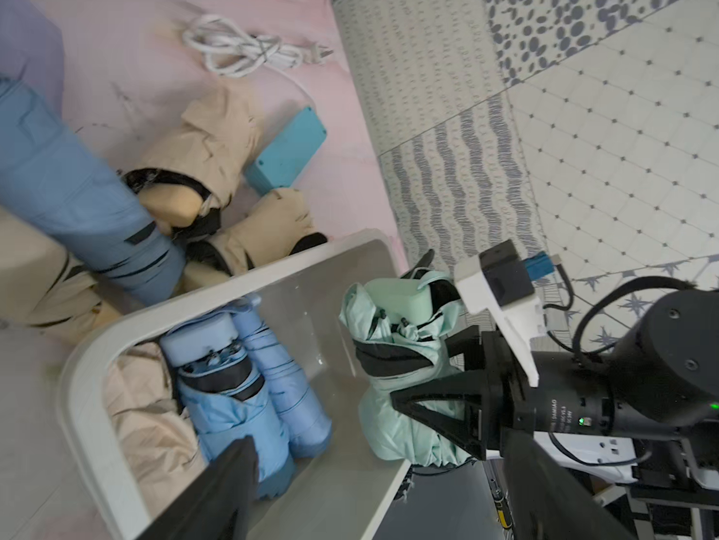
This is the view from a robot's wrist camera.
Operator: How far do you reckon point x=237, y=370 is from point x=49, y=423 (cm)? A rough figure will do.
Robot: 12 centimetres
Operator: Which is the more faraway one, point x=49, y=423 or point x=308, y=388?
Robot: point x=308, y=388
Operator: Between point x=331, y=427 and point x=22, y=396, how far is it (cm)? A rough figure will do.
Robot: 26 centimetres
Operator: depth check: point x=544, y=215 beyond point x=237, y=370?
Robot: yes
Operator: the camera and point x=331, y=427 less than 84 centimetres apart?
Robot: yes
Operator: If I'm looking through this camera, how far away is point x=28, y=230 (cm)? A rough figure will do.
Robot: 20 centimetres
Operator: Less than 40 centimetres from the camera: is that where point x=22, y=396 is?
Robot: yes
